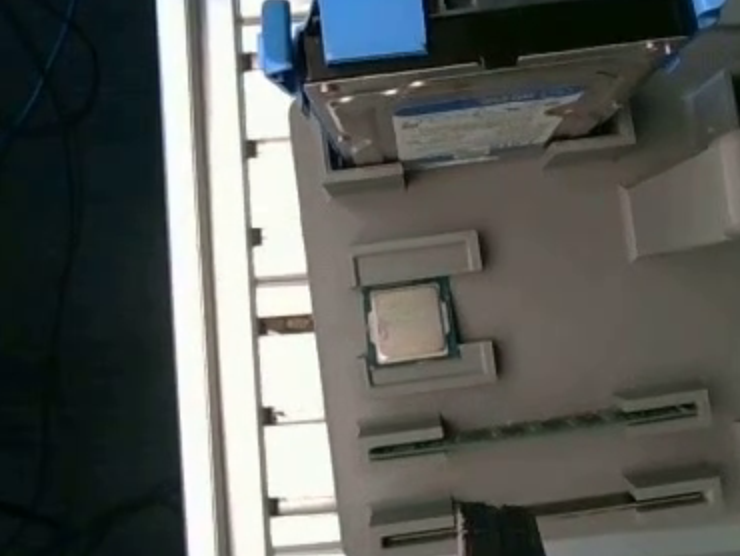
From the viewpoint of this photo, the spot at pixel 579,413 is 0.339 m away.
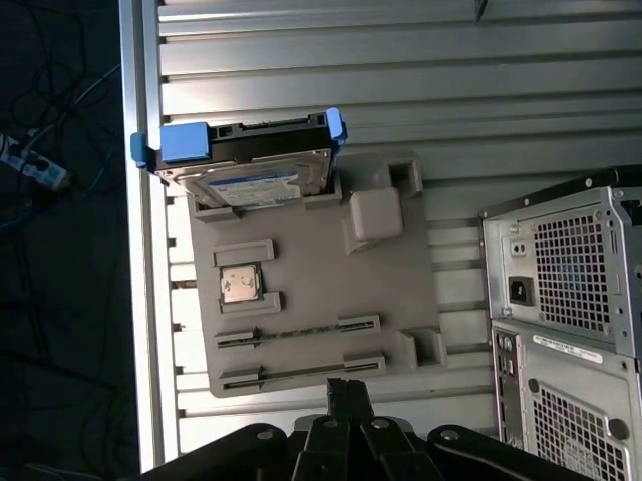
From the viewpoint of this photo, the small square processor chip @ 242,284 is 0.355 m away.
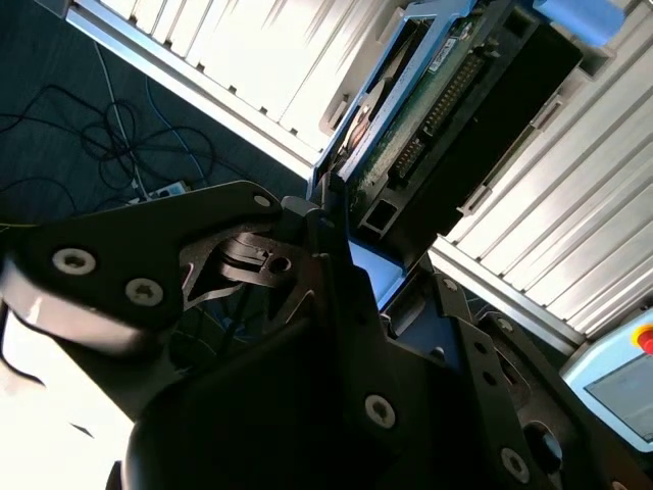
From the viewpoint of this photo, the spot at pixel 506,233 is 0.491 m away.
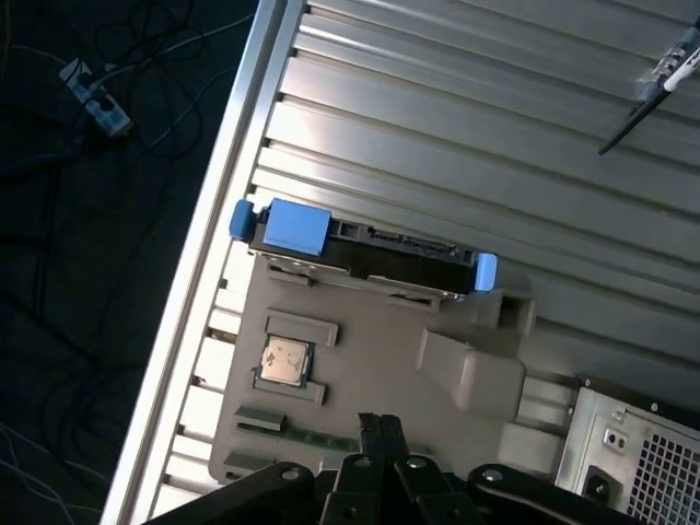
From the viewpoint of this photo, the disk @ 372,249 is 0.192 m away.
